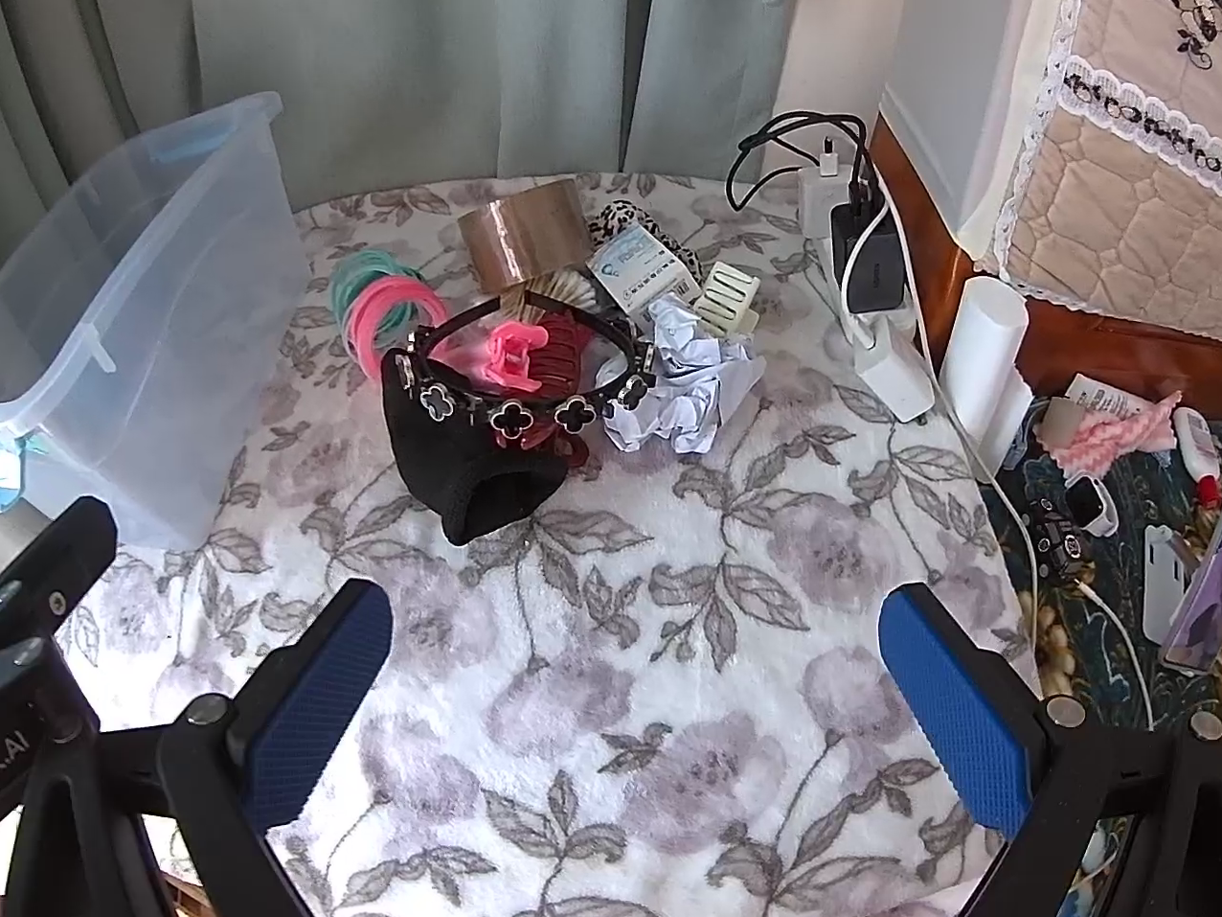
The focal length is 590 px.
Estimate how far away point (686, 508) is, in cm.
30.7
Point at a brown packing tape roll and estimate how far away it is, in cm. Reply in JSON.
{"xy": [521, 236], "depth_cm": 35.4}
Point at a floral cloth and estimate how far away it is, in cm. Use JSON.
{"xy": [632, 724], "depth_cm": 23.8}
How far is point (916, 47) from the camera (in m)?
0.33
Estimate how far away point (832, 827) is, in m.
0.20
